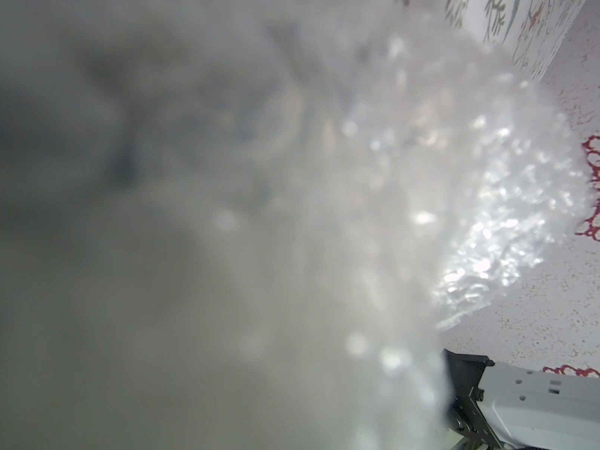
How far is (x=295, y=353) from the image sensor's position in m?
0.06

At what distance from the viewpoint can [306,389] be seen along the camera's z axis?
0.07 meters

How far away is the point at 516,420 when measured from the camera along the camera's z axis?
25.0cm

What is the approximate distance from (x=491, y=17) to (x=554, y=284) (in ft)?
2.04

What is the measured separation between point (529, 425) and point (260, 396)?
0.32 meters

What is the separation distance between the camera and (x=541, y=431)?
24.2cm

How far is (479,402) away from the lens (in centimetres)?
28.0

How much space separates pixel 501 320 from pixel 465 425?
1.221 feet

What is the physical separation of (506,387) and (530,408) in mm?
29

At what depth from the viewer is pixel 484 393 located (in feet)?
0.92

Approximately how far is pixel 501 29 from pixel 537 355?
70.1cm

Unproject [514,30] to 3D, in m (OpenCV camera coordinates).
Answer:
(0.097, -0.083, 0.118)

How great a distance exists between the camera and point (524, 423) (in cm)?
24.7

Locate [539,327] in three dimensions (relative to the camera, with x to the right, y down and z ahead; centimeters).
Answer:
(49.3, 19.9, 54.1)

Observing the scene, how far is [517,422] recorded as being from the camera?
25.0 cm

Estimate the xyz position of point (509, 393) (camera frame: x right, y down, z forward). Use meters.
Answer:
(0.212, 0.161, 0.266)

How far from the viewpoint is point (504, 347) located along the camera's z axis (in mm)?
592
